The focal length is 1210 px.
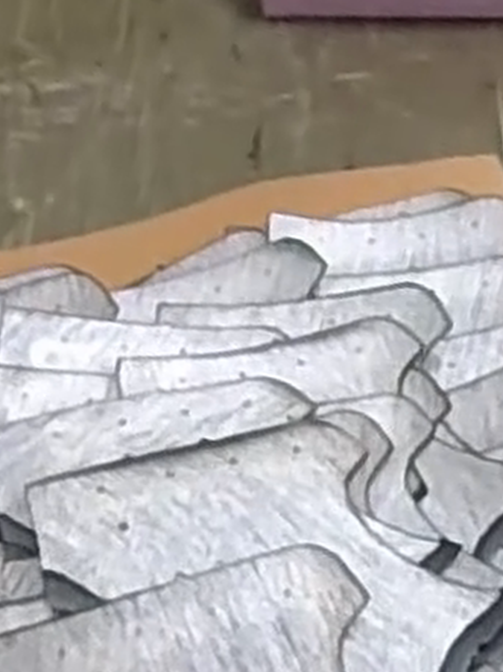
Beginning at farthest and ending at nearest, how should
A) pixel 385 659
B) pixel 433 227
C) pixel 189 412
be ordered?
pixel 433 227
pixel 189 412
pixel 385 659

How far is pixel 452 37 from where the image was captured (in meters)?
0.551

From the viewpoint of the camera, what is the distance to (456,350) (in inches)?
17.63

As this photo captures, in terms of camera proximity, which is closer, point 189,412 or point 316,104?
point 189,412

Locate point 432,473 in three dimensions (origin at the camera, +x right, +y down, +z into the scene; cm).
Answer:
(5.9, 4.5, 39.5)

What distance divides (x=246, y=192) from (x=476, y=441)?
15.9 centimetres

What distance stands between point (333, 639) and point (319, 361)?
4.65 inches

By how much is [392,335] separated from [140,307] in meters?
0.101

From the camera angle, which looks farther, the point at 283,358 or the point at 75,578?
the point at 283,358

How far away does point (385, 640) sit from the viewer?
13.69 inches

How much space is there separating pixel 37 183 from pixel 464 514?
0.247 meters

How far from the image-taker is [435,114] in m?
0.527

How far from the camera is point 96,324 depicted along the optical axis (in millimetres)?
432

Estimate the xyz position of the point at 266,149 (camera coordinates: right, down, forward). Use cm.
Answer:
(0.7, -8.1, 52.8)

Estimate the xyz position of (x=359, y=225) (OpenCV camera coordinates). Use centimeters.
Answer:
(4.4, -4.4, 48.6)

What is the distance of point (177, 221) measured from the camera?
0.512m

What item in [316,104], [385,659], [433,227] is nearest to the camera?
[385,659]

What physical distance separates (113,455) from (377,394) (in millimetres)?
93

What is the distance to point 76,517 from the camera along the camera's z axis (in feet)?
1.215

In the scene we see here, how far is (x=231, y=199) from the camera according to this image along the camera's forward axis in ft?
1.688

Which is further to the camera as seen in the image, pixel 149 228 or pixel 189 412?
pixel 149 228

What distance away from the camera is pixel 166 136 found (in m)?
0.536

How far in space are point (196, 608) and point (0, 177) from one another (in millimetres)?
258
